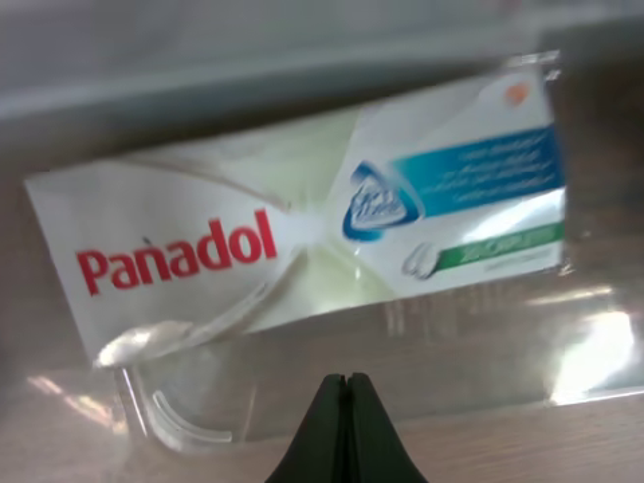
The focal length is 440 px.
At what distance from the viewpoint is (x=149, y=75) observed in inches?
5.06

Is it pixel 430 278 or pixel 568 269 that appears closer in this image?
pixel 430 278

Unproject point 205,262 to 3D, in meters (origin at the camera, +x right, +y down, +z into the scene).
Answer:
(-0.027, 0.005, 0.103)

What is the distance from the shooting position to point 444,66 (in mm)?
124

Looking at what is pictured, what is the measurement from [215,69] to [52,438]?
140mm

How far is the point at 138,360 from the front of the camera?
0.113 metres

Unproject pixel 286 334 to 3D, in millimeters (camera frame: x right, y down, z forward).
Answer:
(-12, 31, 147)

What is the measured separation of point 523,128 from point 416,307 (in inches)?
2.70

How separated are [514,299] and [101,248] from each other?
12.2cm

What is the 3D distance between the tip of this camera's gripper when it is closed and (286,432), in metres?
0.073

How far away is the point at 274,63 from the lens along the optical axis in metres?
0.126

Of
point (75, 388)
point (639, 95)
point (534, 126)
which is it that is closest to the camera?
point (534, 126)

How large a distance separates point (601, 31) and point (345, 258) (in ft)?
0.330

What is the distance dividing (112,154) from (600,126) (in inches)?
5.80

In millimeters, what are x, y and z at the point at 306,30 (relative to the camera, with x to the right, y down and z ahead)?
(-4, -60, 123)

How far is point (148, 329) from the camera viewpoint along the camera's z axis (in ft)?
0.360

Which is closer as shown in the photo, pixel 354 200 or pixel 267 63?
pixel 354 200

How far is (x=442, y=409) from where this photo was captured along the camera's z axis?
5.97 inches

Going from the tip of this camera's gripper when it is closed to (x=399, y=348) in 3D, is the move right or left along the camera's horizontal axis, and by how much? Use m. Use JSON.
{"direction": "right", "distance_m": 0.020}

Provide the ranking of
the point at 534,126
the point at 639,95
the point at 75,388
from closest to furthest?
the point at 534,126
the point at 639,95
the point at 75,388

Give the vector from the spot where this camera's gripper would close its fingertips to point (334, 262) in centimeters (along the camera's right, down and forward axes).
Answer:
(-0.3, -2.9, 0.7)

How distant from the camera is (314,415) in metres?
0.074

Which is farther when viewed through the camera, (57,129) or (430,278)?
(57,129)

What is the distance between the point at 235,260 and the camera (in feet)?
0.338

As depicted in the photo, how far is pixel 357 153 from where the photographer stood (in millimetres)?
97

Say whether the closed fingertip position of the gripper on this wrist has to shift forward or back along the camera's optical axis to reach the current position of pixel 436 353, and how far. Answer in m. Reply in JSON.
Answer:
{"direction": "forward", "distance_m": 0.051}

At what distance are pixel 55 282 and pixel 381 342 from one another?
0.354 feet
